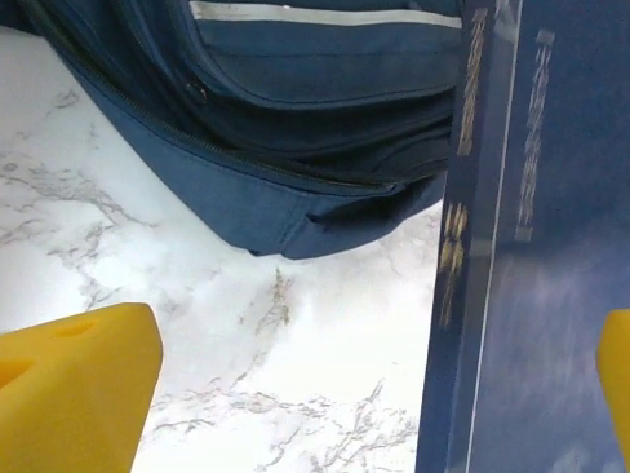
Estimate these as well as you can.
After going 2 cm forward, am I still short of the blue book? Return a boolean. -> True
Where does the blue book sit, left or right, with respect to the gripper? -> right
